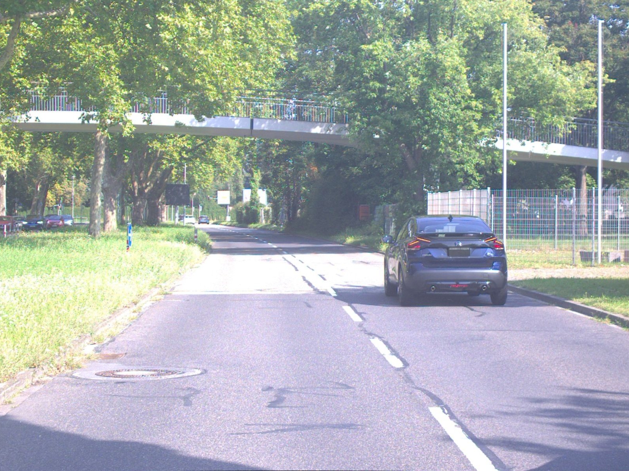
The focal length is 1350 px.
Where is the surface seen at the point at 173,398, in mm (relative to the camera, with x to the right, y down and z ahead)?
(-1169, 1341, 11112)

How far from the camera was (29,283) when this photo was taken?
59.6 feet

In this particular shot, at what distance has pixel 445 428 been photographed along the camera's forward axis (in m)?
9.62

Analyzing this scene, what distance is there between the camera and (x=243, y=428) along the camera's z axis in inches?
371

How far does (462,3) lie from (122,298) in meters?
32.9

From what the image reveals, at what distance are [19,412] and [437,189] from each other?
1724 inches

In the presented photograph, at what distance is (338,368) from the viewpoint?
523 inches

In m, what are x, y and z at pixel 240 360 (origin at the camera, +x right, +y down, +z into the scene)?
(-0.76, 1.29, 13.95)

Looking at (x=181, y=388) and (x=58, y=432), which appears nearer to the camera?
(x=58, y=432)

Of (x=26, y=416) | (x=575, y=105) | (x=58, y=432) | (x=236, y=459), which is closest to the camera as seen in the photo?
(x=236, y=459)

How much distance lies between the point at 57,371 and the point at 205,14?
22719 millimetres

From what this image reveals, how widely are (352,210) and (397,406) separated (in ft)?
227

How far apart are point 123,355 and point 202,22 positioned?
18.3 metres

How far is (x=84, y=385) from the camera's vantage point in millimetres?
12002

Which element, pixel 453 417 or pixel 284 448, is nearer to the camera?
pixel 284 448

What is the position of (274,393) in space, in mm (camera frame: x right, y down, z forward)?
(-331, 1322, 11287)

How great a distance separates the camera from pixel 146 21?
123 feet

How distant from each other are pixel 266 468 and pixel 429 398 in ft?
11.0

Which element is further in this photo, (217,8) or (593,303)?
(217,8)

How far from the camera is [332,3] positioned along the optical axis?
161 ft

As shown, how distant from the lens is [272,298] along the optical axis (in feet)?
79.4

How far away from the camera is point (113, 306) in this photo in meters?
18.6

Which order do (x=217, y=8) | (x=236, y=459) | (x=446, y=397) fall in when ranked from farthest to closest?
(x=217, y=8) > (x=446, y=397) > (x=236, y=459)
